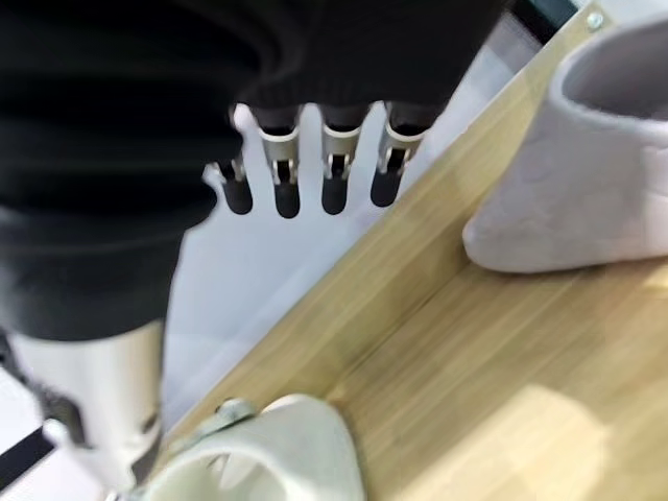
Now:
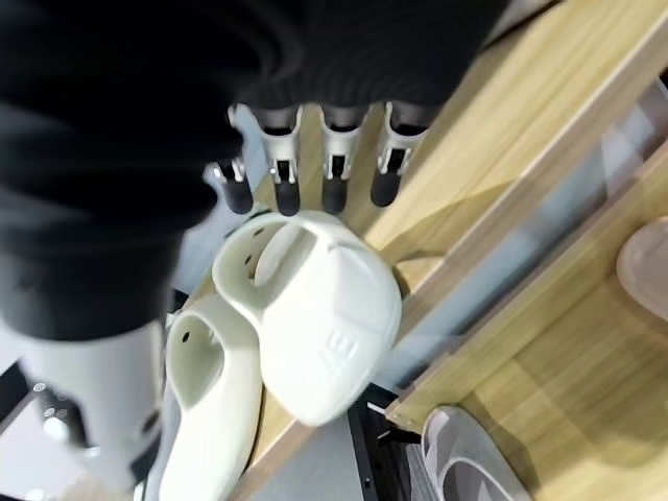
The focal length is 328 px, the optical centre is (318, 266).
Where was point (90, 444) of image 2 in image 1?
on the gripper
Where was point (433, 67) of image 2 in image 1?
on the gripper
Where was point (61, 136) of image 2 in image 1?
on the gripper
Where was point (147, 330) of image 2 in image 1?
on the gripper
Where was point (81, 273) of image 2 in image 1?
on the gripper
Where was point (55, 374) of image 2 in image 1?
on the gripper
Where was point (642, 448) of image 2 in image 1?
out of view
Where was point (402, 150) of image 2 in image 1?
on the gripper
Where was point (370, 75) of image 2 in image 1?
on the gripper
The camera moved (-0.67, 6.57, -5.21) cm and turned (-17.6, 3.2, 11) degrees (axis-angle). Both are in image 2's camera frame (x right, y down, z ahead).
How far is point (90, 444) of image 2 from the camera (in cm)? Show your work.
Match in image 1: it moves with the camera, so can't triangulate
Depth ≈ 7.4 cm
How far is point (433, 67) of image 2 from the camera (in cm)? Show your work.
Match in image 1: it moves with the camera, so can't triangulate
Depth ≈ 6.9 cm
